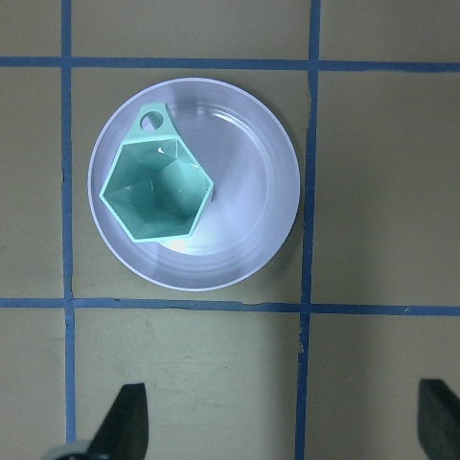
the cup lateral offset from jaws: 102 millimetres left
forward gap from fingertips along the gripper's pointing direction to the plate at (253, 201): 289 millimetres
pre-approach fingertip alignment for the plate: 4 millimetres left, 57 millimetres up
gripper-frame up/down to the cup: 70 millimetres up
